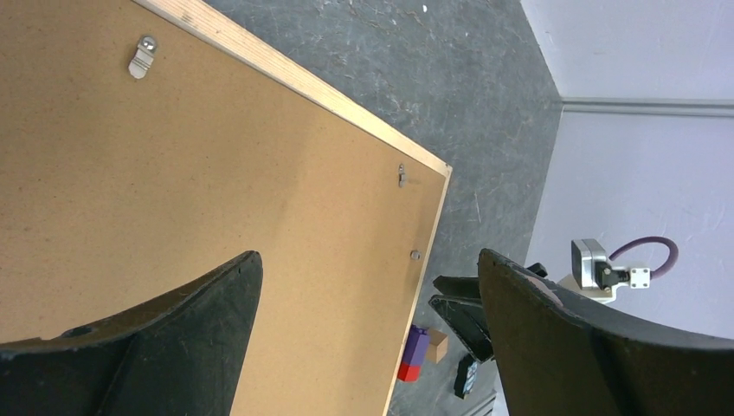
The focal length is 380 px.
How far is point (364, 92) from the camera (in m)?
0.328
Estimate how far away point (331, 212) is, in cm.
31.7
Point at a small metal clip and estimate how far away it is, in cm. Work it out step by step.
Location: (141, 62)
Opposite edges: (135, 77), (151, 36)
Size in the image = sqrt((151 - 135)**2 + (77 - 36)**2) = 44 px
Real size ~ 2.3 cm
Distance = focal length * real size / size in the image = 380 * 2.3 / 44 = 19.9 cm
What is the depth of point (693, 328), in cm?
72.3
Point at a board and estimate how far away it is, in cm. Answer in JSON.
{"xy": [215, 159], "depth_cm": 23.1}
